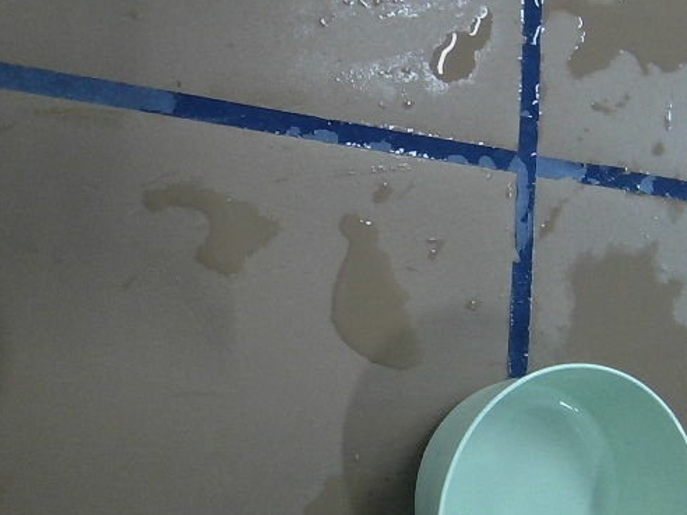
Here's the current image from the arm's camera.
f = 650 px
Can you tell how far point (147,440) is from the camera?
24.1 cm

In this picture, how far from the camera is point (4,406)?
22.6 cm

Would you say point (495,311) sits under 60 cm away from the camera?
yes

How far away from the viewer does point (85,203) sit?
24.0 cm

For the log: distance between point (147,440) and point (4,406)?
5.1 cm

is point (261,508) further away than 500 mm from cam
no

